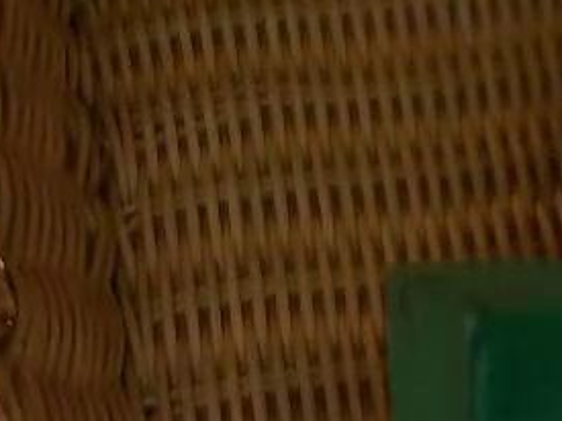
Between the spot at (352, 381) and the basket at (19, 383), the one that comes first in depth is the basket at (19, 383).
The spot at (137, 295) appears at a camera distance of 29.6 centimetres.
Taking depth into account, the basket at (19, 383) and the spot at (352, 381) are 8.2 centimetres apart.
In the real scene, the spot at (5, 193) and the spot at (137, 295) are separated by 5.1 centimetres, point to point.
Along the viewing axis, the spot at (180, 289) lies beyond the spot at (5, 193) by 4.2 centimetres.
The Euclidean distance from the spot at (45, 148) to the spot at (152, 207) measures 3.3 centimetres.
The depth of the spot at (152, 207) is 30.6 centimetres.
